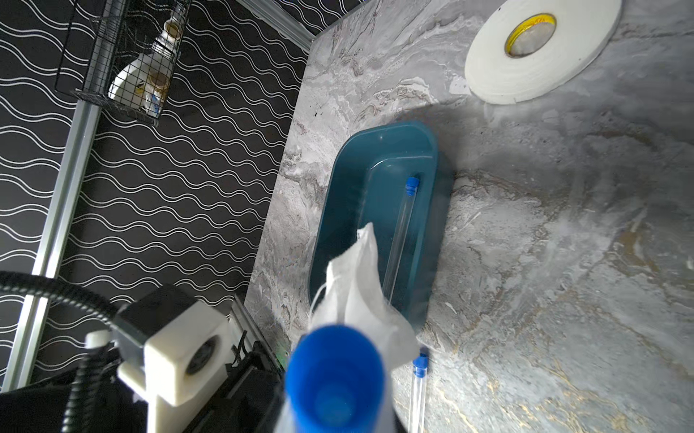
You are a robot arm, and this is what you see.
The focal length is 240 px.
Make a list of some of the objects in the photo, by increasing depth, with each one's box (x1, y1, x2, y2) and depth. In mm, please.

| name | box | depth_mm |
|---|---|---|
| white tape roll | [465, 0, 621, 104] | 213 |
| clear test tube | [382, 177, 419, 302] | 309 |
| teal plastic tray | [308, 122, 453, 331] | 377 |
| black wire basket | [55, 0, 191, 126] | 486 |

